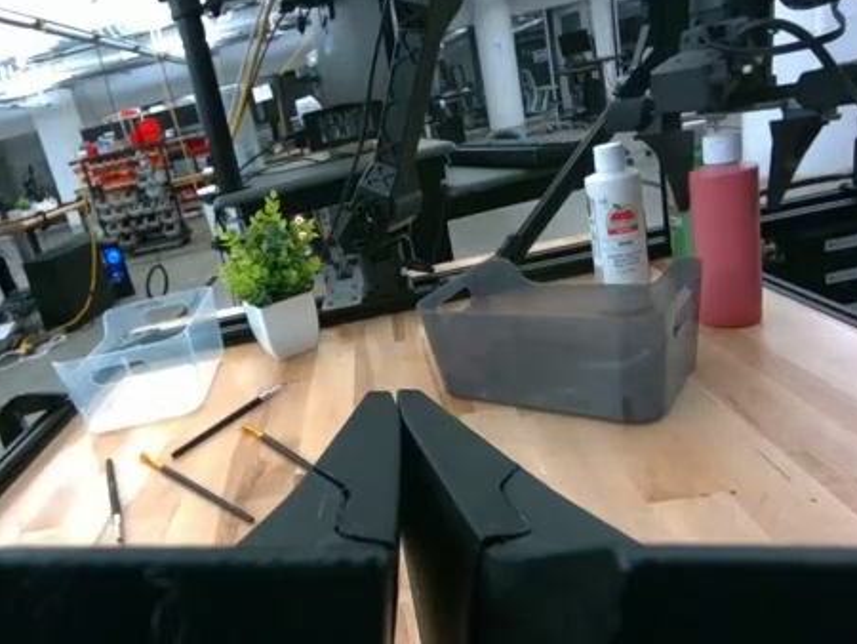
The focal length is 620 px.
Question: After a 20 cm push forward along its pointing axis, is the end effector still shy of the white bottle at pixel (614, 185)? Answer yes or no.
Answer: Yes

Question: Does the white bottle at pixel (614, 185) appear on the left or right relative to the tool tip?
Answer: Confirmed: right.

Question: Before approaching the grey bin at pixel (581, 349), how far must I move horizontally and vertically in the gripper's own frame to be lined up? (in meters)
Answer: Move 0.162 m to the right and 0.123 m down.

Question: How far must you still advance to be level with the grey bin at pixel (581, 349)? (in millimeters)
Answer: Something like 306 mm.

